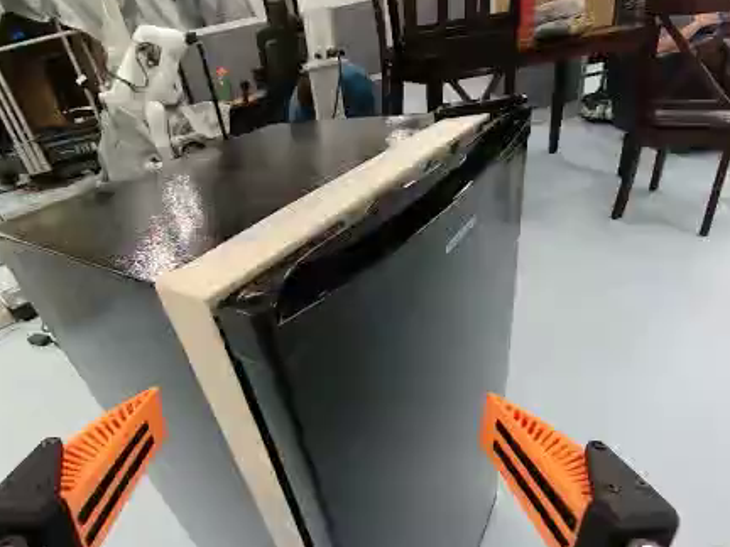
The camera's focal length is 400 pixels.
The picture puts the fridge door at column 404, row 397 at a depth of 33.3 cm.
As the crow flies, the spot at column 141, row 76 to the spot at column 604, row 294 is 235.5 cm.
Between the spot at column 614, row 112 and the fridge door at column 404, row 397, the distance is 361.3 cm.
The spot at column 141, row 76 is more remote from the camera than the spot at column 604, row 294 by 56.0 cm.
Of the spot at column 462, row 181 and the spot at column 277, row 259, the one nearer the lens is the spot at column 277, row 259.
